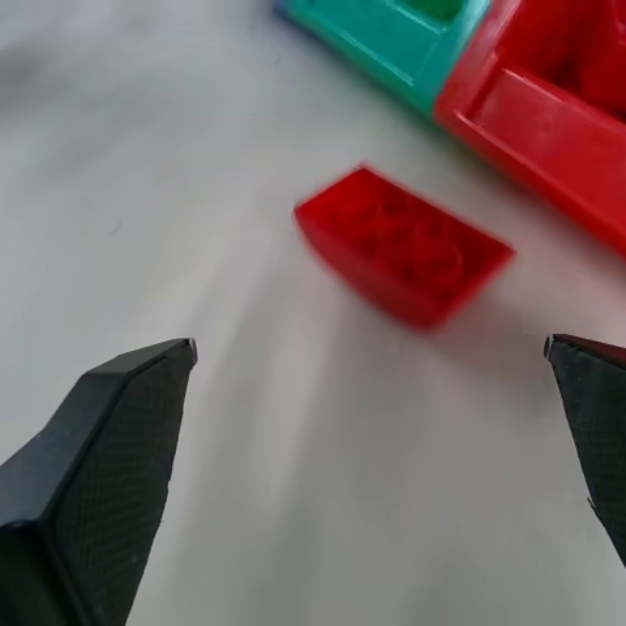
distance camera to the small red studded plastic brick @ column 401, row 256	14.9 centimeters
the small red studded plastic brick @ column 401, row 256 span across	3.5 centimeters
